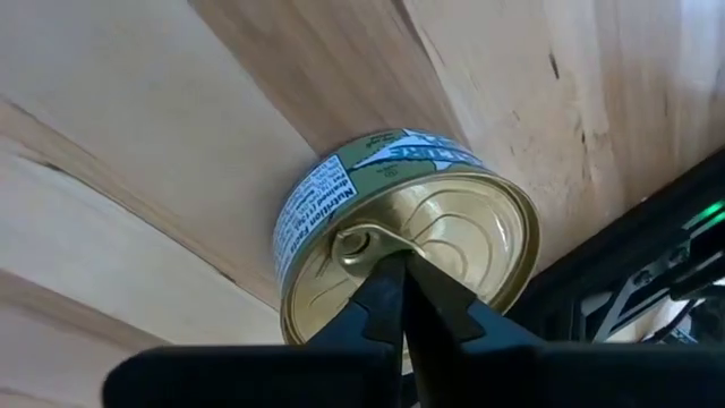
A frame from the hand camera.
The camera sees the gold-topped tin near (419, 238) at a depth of 11 cm.
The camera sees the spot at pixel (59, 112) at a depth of 8 cm.
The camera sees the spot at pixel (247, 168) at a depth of 11 cm.
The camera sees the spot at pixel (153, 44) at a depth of 8 cm.
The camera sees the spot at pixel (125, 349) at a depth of 13 cm.
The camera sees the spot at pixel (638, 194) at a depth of 18 cm.
